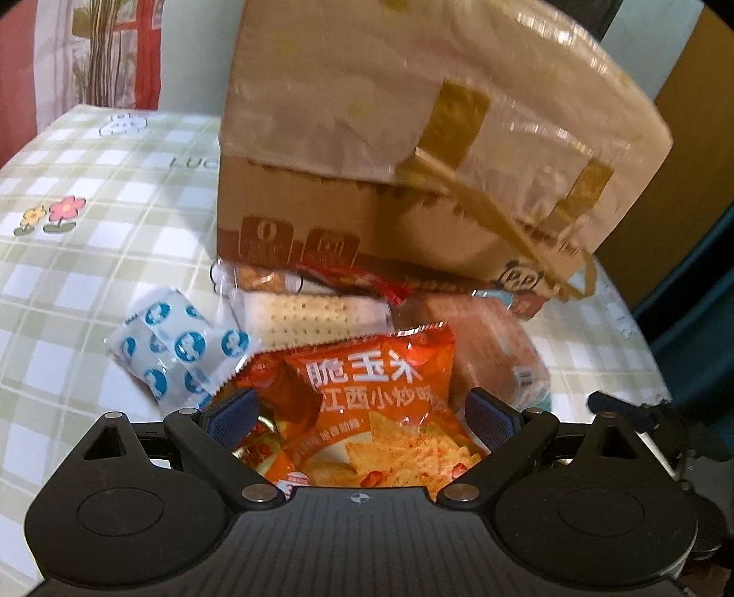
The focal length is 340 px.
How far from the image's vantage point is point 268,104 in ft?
0.475

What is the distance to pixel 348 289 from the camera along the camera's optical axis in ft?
0.781

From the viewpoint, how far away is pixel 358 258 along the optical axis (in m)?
0.235

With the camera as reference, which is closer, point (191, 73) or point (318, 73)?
point (318, 73)

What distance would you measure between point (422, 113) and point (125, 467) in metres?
0.185

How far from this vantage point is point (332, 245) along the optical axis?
22.5 centimetres

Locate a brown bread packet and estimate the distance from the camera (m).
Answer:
(491, 349), 0.209 m

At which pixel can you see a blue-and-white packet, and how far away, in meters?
(179, 349), 0.152 meters

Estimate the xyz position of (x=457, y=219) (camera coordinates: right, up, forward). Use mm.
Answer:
(62, 58, 209)

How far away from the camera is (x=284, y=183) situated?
7.27 inches

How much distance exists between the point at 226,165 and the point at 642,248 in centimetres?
86.1

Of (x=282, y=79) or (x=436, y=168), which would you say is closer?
(x=282, y=79)

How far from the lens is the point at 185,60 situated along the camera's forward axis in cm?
77.2

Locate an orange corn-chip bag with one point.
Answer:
[381, 368]

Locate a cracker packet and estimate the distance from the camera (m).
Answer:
[312,312], 0.214 m

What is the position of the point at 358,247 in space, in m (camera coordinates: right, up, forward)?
(-0.001, 0.042, 0.227)

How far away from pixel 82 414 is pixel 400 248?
0.230 metres

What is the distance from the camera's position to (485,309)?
23.5 centimetres

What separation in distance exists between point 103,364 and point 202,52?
3.725 feet

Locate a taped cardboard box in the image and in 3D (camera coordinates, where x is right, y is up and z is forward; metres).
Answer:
(367, 138), at (0.004, 0.089, 0.163)

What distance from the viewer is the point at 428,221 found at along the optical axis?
210 mm

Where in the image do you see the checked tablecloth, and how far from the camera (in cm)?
(83,285), 18.5 cm

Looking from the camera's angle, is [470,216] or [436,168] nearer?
[436,168]
